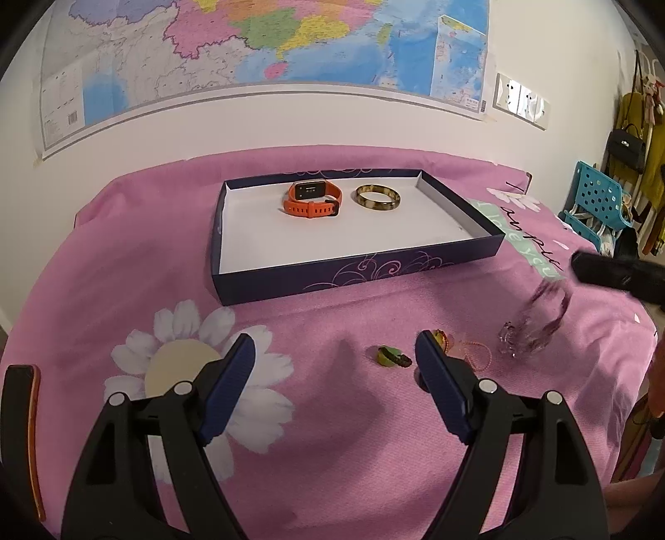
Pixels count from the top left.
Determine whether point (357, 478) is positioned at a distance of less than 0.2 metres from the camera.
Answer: yes
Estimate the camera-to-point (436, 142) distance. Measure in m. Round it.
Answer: 0.45 metres
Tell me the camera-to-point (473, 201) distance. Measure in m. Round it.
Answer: 0.36 metres
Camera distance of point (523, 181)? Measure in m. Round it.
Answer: 0.53 metres
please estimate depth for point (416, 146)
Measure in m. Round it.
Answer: 0.44 metres
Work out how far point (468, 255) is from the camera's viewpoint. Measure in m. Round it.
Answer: 0.24 metres
